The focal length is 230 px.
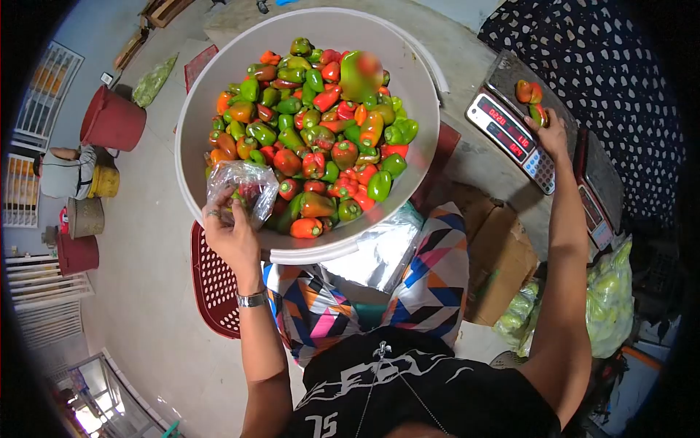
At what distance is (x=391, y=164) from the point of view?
0.445 meters

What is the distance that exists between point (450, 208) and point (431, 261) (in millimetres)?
148

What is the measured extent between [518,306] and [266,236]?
0.965 m

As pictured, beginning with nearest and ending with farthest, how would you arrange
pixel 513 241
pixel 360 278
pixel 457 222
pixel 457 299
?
pixel 457 299, pixel 457 222, pixel 360 278, pixel 513 241

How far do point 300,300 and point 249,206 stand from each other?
0.819 ft

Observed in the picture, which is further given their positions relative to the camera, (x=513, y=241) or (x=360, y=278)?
(x=513, y=241)

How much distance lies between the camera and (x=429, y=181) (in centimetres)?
55.0

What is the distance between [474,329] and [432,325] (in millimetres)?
666

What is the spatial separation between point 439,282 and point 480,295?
464 millimetres

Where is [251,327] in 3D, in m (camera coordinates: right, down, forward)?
(-0.157, 0.177, 0.309)

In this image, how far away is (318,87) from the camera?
0.465 metres

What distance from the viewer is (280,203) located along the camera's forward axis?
1.539ft

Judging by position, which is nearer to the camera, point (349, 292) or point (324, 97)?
point (324, 97)

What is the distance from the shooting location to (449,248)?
45.0 cm

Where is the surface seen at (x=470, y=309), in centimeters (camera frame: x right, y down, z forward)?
(48.1, 36.1, 74.2)

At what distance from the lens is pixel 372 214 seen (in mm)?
460

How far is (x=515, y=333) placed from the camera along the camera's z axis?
0.693 meters

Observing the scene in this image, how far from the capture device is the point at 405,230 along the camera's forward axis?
513mm

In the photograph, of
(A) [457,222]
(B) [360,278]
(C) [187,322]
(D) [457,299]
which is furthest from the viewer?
(C) [187,322]

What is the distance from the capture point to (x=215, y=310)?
66.3 centimetres

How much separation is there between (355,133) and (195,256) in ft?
2.051

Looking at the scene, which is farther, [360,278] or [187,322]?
[187,322]

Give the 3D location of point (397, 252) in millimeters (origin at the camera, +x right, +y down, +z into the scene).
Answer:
(115, 83, 523)
